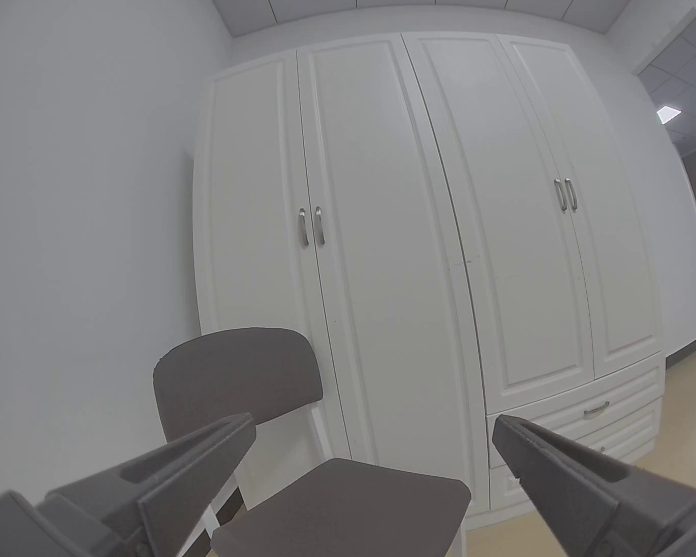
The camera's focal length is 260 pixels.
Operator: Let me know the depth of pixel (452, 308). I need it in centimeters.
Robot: 67.5
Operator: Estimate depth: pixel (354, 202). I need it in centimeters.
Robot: 73.4
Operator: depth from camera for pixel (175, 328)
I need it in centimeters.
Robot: 91.9
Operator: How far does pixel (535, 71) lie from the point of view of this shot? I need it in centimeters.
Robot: 70.9
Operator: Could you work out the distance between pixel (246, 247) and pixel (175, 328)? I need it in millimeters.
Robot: 489
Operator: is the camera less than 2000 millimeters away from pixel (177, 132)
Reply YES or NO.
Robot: YES
